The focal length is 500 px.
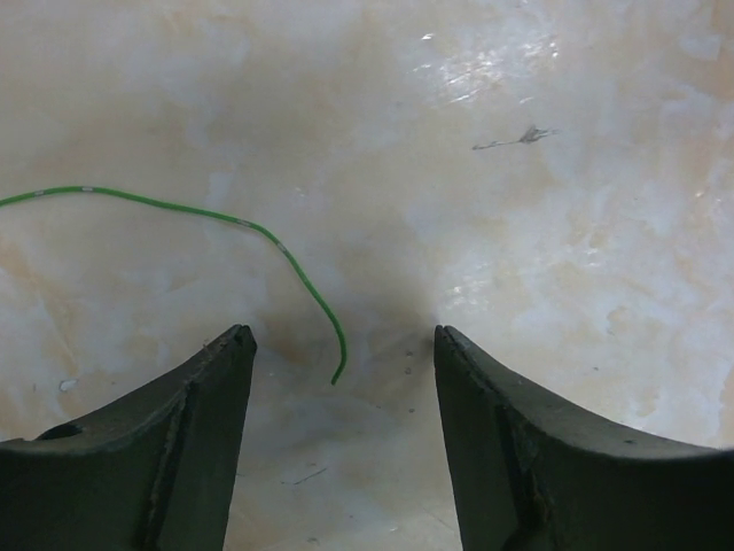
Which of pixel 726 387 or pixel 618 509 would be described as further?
pixel 726 387

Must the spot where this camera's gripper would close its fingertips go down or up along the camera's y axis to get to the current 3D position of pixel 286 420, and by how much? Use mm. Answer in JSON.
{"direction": "down", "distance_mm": 27}

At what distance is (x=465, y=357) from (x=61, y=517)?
8.7cm

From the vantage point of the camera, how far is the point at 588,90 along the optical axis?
152mm

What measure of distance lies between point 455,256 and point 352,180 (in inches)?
1.55

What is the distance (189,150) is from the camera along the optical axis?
0.484ft

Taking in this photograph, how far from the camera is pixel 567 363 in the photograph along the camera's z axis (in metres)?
0.159

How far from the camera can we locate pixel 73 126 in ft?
0.476

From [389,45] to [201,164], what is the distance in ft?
0.219

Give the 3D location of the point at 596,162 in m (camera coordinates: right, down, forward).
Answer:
(0.070, -0.034, 0.154)

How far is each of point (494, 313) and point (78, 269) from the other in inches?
5.14

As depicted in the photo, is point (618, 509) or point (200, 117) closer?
point (618, 509)

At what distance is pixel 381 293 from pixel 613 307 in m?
0.073

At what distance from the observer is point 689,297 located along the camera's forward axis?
159mm

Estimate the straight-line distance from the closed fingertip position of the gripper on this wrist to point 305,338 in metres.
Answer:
0.013

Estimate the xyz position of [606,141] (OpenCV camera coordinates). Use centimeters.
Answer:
(7.3, -4.1, 15.4)

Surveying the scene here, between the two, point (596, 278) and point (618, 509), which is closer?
point (618, 509)

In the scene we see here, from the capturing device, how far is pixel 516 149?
6.00 inches

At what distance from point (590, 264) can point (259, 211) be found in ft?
0.340

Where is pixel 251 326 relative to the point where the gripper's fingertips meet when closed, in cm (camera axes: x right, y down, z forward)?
(-2.9, -0.3, 0.4)

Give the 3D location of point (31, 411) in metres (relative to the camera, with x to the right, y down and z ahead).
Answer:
(-0.108, 0.044, 0.153)

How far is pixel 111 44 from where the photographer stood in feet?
0.471

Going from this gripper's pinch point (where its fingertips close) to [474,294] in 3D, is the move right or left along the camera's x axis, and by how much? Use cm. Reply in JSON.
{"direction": "right", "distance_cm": 4.1}

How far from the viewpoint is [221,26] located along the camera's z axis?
145mm

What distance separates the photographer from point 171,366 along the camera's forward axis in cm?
15.3
